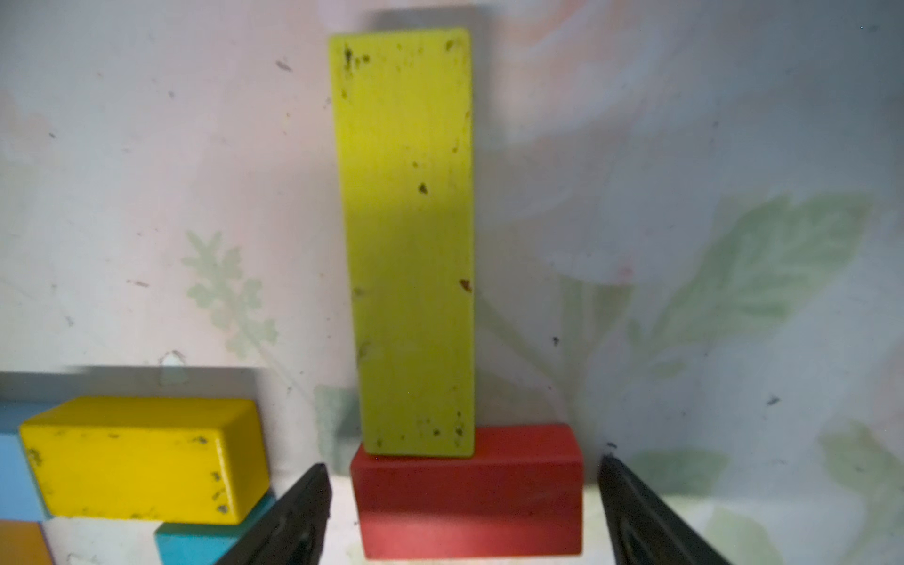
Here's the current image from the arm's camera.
Lining up with the light blue block at 189,544 — what's the left/right and up/down move for the gripper, in millimetres? Answer in a sentence. Answer: Move 78 millimetres left and 16 millimetres down.
How far am I from the yellow block at 400,75, measured at the fingertips, in millimetres? Tell me briefly. Answer: Estimated at 97 millimetres.
Under 30 millimetres from my fingertips to the red block at 491,504? True or false? Answer: true
